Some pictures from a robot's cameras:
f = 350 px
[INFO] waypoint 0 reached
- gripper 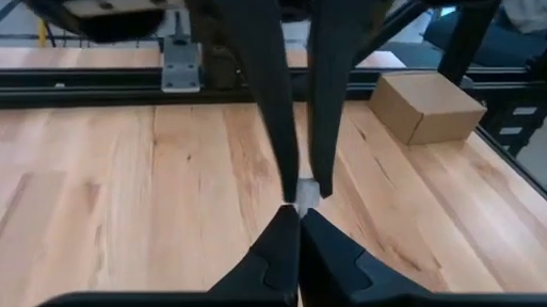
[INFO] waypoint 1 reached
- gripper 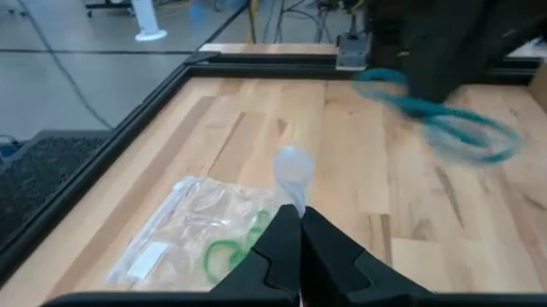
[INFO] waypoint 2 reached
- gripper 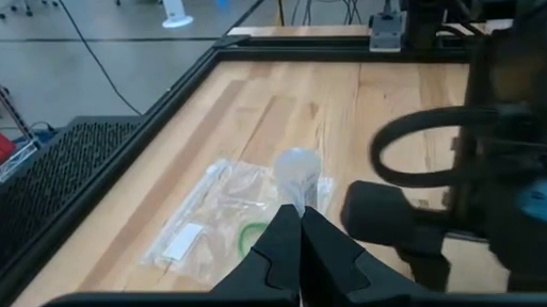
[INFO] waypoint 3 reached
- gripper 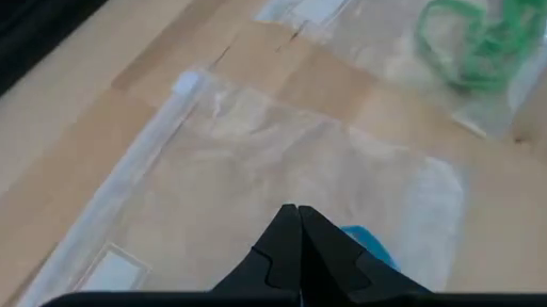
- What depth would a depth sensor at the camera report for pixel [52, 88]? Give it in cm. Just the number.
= 20.0
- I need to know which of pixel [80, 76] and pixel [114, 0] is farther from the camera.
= pixel [114, 0]
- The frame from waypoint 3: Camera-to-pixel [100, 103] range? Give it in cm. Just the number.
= 19.2
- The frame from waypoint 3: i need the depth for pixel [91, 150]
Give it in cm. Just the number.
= 17.8
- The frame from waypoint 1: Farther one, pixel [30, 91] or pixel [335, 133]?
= pixel [30, 91]
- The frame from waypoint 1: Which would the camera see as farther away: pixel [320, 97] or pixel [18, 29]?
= pixel [18, 29]
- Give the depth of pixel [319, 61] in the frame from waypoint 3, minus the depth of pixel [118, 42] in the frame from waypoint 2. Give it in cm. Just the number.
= -304.1
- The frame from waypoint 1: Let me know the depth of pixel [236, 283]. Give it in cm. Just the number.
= 5.9
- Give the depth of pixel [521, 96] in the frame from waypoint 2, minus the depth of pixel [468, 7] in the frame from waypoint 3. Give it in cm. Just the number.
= -5.0
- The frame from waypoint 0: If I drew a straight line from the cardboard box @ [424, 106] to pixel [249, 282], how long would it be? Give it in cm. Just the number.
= 45.1
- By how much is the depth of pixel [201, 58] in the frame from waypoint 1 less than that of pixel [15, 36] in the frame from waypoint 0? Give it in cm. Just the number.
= 156.5
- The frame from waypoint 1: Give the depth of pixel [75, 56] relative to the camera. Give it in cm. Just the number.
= 313.2
